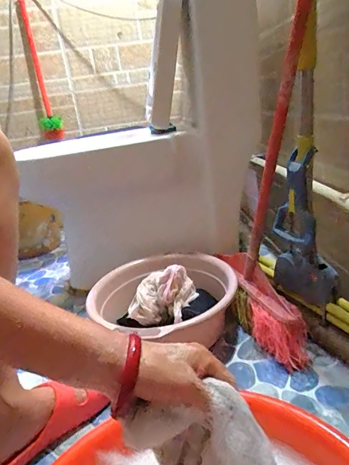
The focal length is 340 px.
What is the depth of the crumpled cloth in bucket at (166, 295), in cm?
73.1
